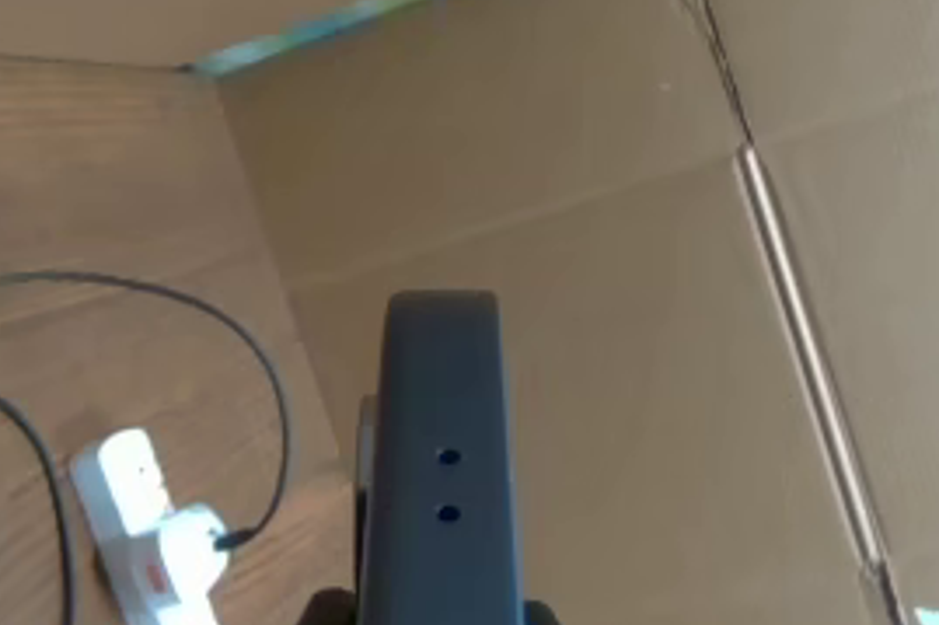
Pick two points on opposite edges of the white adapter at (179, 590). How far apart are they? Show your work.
Actual span ≈ 6.2 cm
Edges: (124, 611), (219, 576)
Span in the image = √((219 - 124)² + (611 - 576)²) = 101 px
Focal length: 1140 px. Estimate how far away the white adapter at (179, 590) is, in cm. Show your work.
Depth = focal length · actual span / span in the image = 1140 · 6.2 / 101 = 70.0 cm
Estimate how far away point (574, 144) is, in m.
0.996
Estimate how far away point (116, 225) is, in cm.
82.3
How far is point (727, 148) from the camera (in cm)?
96.6
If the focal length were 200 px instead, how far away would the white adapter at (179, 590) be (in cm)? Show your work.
Depth = focal length · actual span / span in the image = 200 · 6.2 / 101 = 12.3 cm
